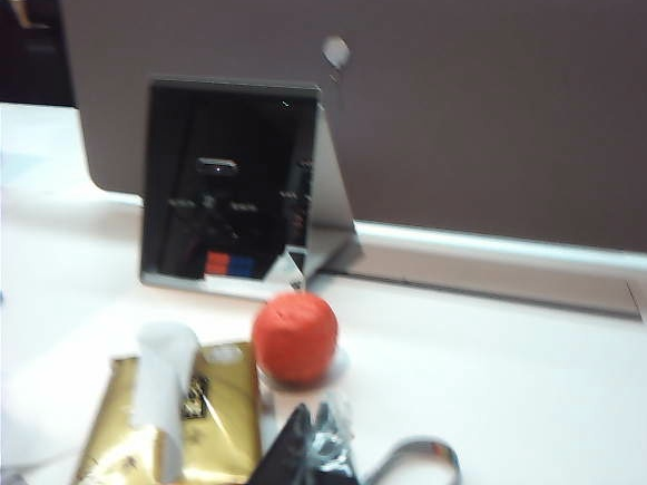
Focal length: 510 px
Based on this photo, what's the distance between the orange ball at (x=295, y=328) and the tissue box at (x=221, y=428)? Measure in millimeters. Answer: 109 millimeters
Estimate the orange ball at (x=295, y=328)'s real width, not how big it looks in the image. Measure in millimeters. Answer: 66 millimeters
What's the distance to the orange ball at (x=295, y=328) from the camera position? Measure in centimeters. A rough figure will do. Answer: 39 centimeters
